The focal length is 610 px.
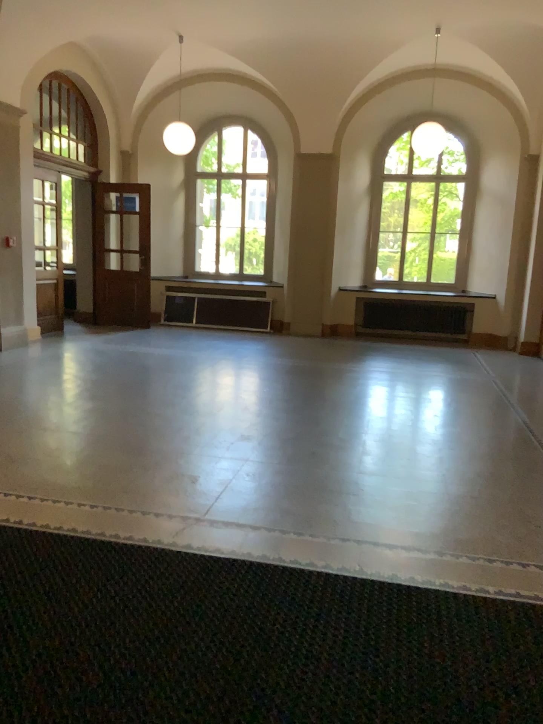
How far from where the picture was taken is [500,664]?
2256mm

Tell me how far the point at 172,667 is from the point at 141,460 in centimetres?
217

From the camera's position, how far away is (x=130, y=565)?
9.37ft

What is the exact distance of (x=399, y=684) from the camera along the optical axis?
2.13 m

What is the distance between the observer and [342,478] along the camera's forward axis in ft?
13.4

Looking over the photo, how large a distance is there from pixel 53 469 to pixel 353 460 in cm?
208

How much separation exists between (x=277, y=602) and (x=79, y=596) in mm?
845

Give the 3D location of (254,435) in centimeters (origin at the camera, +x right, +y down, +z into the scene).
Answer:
(-13, 66, 489)

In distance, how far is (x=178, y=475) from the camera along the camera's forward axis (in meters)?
4.02

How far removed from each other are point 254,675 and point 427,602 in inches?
36.0

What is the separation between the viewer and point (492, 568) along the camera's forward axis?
298cm

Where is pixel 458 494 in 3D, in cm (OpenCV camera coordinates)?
(120, 90, 388)

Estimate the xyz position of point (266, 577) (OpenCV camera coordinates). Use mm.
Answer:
(-21, 1039, 2820)

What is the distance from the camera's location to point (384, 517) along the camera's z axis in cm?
351

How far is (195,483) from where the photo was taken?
389cm

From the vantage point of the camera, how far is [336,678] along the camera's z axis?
2.14 m
